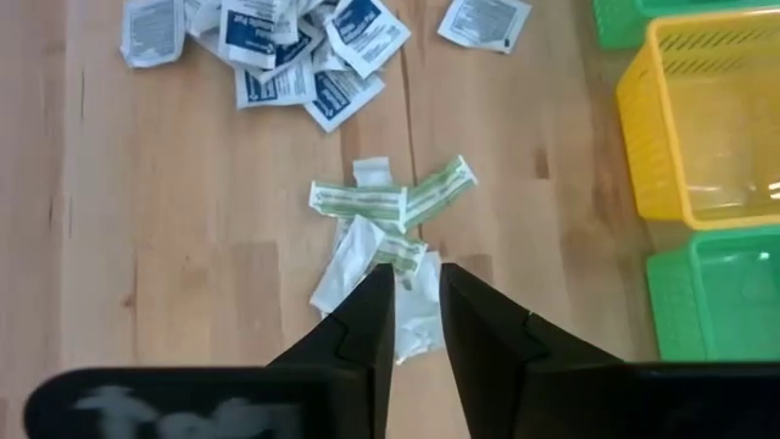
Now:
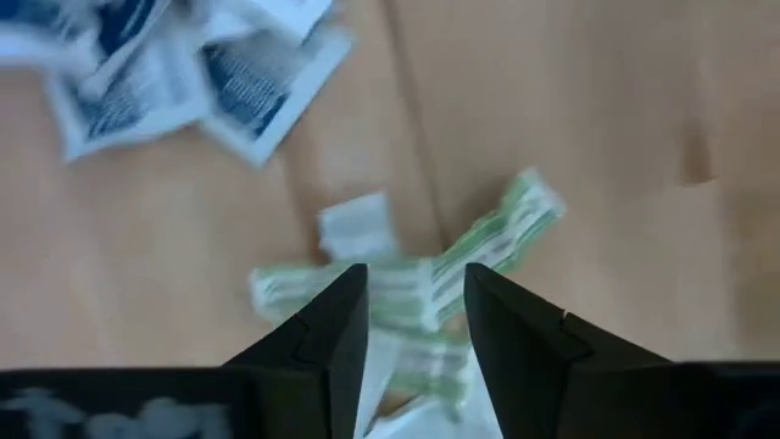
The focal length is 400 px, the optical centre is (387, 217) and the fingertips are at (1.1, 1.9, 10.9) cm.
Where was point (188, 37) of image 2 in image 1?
[310, 67]
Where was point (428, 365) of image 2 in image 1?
[397, 249]
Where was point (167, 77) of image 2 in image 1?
[296, 82]
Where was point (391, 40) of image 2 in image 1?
[404, 89]
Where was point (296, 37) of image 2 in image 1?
[361, 77]
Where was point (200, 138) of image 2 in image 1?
[303, 113]
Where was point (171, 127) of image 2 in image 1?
[291, 104]
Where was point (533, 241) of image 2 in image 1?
[460, 194]
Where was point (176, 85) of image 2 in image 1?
[298, 87]
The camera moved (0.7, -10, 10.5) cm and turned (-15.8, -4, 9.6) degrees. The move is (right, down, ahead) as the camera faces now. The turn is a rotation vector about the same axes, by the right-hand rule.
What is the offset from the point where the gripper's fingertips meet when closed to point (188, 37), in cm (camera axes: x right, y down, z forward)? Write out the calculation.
Match in image 1: (310, 67)
Lens distortion: small
Without the rotation = (310, 67) rotated by (15.8, 4, -9.6) degrees = (292, -57)
Parallax in x = 292 - 188 = 104 px
Pixels from centre = 292 - 387 = -95 px
Depth = (focal length * move right - pixels from centre * move ahead) / parallax = (400 * 0.7 - (-95) * 10.5) / 104 = (280 - (-997.5)) / 104 = 1277.5 / 104 = 12.3 cm
Right of the camera = (x - centre x) * depth / focal length = (188 - 387) * 12.3 / 400 = -6.1 cm
Down from the camera = (y - centre y) * depth / focal length = (37 - 217) * 12.3 / 400 = -5.5 cm
From the fingertips = (right, down, depth) - fingertips = (-6.1, -5.5, 12.3) - (1.1, 1.9, 10.9) = (-7.2, -7.4, 1.4) cm
Would closing now pinch that exact spot? no
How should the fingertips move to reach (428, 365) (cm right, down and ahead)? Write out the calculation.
Match in image 1: (397, 249)
Lens distortion: small
Without the rotation = (397, 249) rotated by (15.8, 4, -9.6) degrees = (421, 133)
Parallax in y = 133 - 365 = -232 px
Pixels from centre = 133 - 217 = -84 px
Depth = (focal length * move down - pixels from centre * move ahead) / parallax = (400 * (-10) - (-84) * 10.5) / (-232) = (-4000 - (-882)) / (-232) = -3118 / (-232) = 13.4 cm
Right of the camera = (x - centre x) * depth / focal length = (428 - 387) * 13.4 / 400 = 1.4 cm
Down from the camera = (y - centre y) * depth / focal length = (365 - 217) * 13.4 / 400 = 5.0 cm
From the fingertips = (right, down, depth) - fingertips = (1.4, 5.0, 13.4) - (1.1, 1.9, 10.9) = (0.3, 3.1, 2.5) cm
Would closing now pinch that exact spot? no
